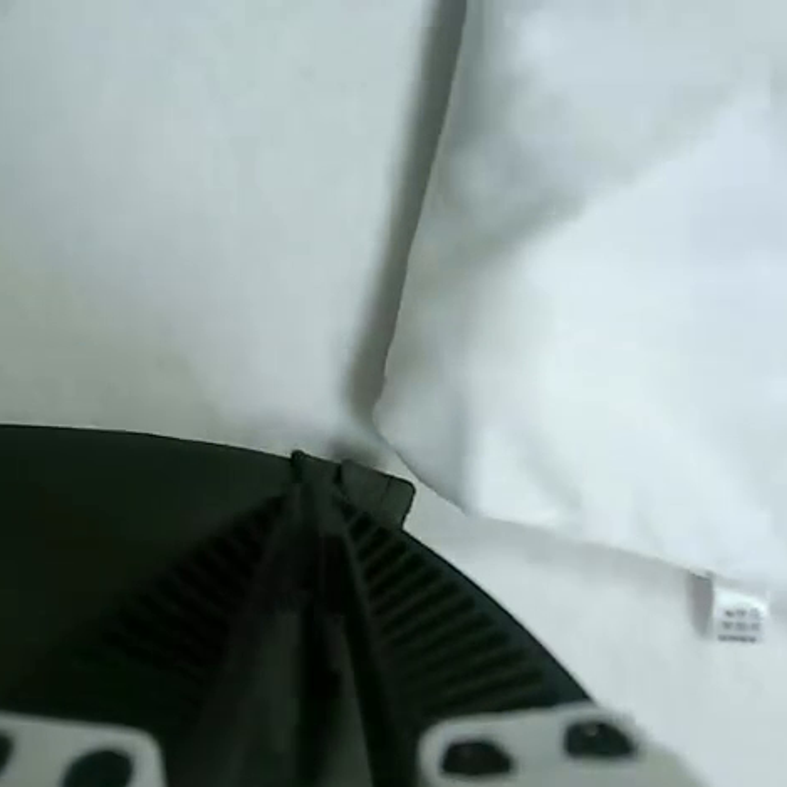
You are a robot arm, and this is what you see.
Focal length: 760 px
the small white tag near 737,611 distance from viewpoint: 7.4 in
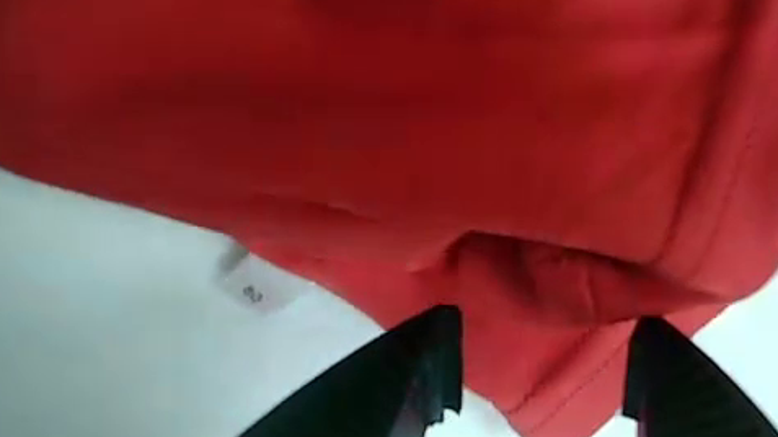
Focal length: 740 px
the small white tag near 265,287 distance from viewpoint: 6.7 in
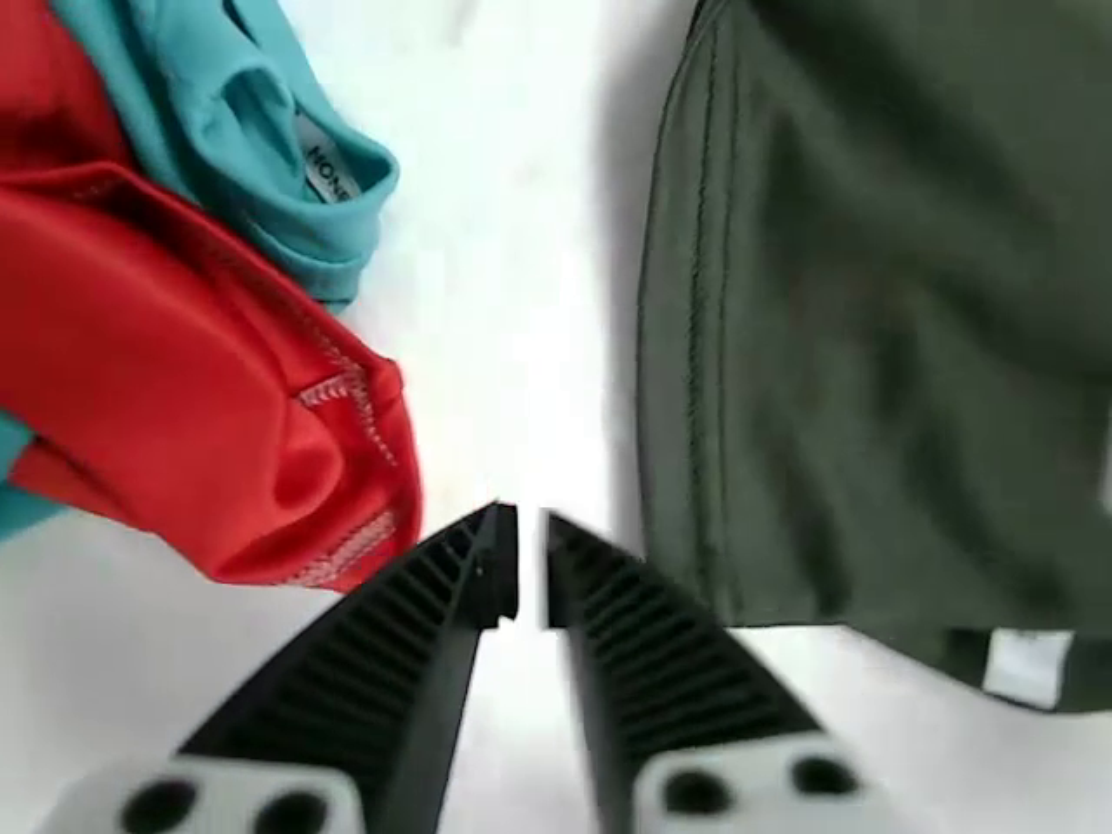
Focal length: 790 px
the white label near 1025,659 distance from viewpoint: 7.6 in
